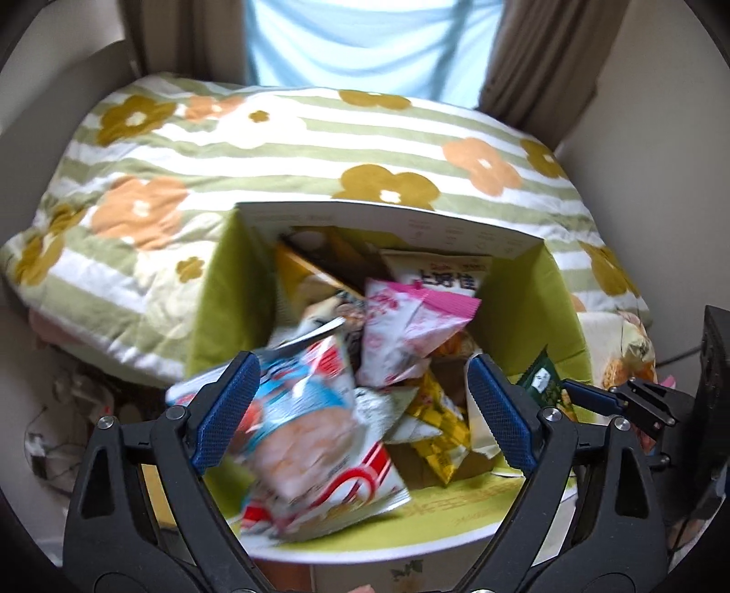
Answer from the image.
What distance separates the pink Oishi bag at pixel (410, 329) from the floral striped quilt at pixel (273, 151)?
712 mm
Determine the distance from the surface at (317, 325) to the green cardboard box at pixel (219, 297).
79 mm
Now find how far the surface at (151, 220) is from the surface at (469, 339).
677 mm
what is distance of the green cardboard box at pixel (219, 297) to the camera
191 mm
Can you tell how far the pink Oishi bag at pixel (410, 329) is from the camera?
212 mm
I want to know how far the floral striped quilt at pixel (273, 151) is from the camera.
713 mm
